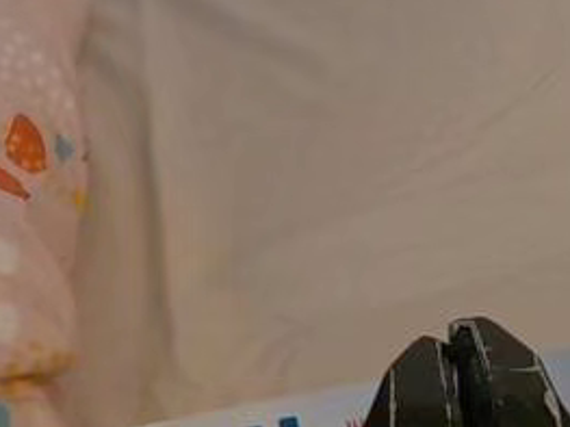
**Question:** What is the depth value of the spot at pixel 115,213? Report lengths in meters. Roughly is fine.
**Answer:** 0.54 meters

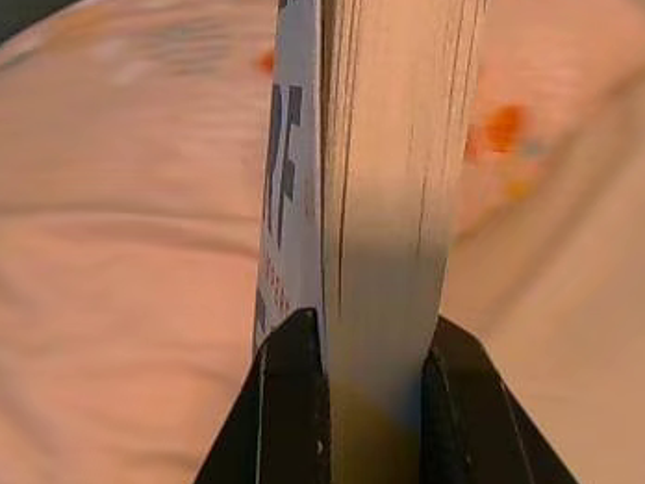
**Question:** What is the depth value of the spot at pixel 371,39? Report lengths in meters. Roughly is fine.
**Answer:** 0.08 meters

